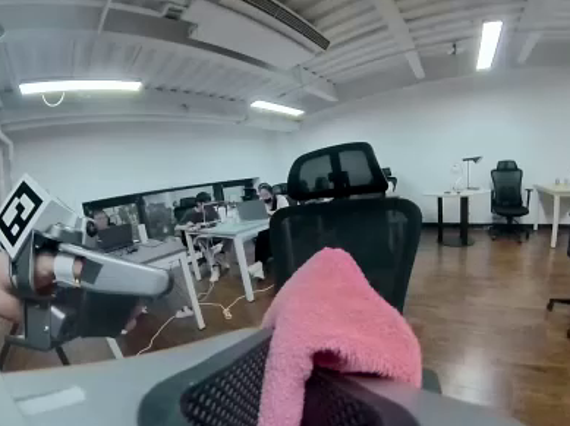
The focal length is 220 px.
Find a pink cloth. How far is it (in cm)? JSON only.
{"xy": [326, 319], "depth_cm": 9.2}
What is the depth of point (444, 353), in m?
1.095
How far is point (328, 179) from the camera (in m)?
0.718
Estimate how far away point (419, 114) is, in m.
3.187
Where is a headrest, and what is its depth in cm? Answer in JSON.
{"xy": [339, 172], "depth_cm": 69.4}
